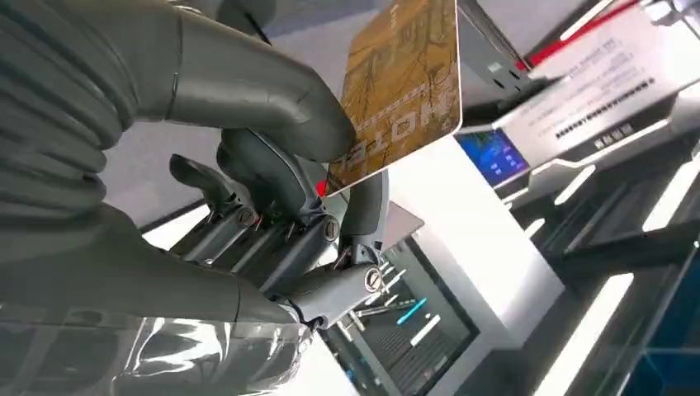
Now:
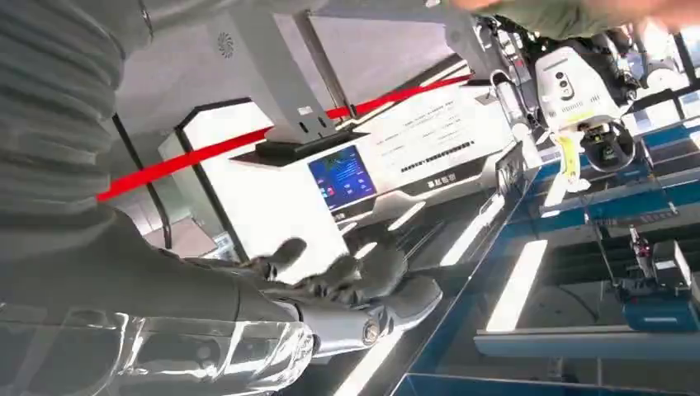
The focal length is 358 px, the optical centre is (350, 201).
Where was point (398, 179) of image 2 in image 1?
[554, 147]
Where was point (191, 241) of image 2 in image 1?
[396, 219]
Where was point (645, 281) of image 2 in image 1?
out of view
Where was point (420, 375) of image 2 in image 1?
[656, 353]
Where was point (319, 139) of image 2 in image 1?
[517, 92]
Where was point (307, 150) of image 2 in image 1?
[508, 104]
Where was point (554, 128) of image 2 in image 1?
out of view
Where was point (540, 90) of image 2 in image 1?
out of view
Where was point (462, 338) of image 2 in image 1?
out of view
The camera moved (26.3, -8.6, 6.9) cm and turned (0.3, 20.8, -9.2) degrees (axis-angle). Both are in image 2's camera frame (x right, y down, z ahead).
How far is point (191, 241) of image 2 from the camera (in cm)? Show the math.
In image 1: (396, 219)
Lens distortion: small
Without the rotation = (396, 219) rotated by (-0.3, -20.8, 9.2) degrees = (261, 218)
Shift in x = 261 - 191 = 70 px
Pixels from centre = 261 - 350 = -89 px
Depth = (focal length * move right - pixels from centre * move ahead) / shift = (358 * 26.3 - (-89) * 6.9) / 70 = (9415.4 - (-614.1)) / 70 = 10029.5 / 70 = 143.3 cm
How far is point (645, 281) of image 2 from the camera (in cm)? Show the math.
In image 1: out of view, so can't triangulate
Estimated depth: about 166.2 cm
